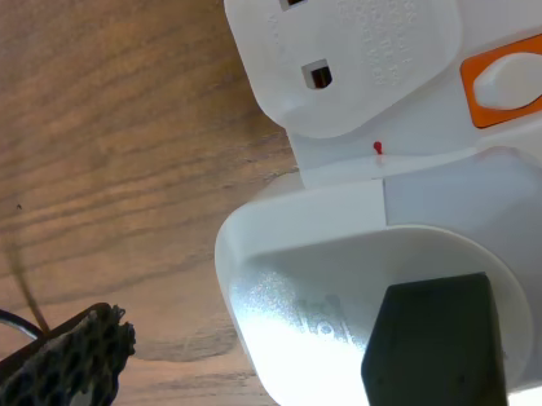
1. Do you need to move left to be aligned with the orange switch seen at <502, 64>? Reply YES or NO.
NO
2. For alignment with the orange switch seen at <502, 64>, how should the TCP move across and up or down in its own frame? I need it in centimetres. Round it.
Aligning the claw with the orange switch seen at <502, 64> in gripper coordinates takes 4 cm to the right and 6 cm up.
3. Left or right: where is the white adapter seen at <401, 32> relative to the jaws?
Right, I think.
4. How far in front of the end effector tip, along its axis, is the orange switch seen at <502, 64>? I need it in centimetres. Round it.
Roughly 2 cm ahead of the tips.
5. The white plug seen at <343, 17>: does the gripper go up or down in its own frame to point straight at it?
In the gripper's own frame, pointing straight at the white plug seen at <343, 17> requires the gripper to move up.
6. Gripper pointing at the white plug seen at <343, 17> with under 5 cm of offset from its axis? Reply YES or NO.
NO
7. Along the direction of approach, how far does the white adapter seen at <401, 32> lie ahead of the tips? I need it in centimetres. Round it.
The white adapter seen at <401, 32>: 2 cm.
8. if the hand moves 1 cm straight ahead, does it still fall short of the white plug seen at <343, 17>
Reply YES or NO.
YES
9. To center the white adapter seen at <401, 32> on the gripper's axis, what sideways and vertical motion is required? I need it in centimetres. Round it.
Move 2 cm to the right and 6 cm up.
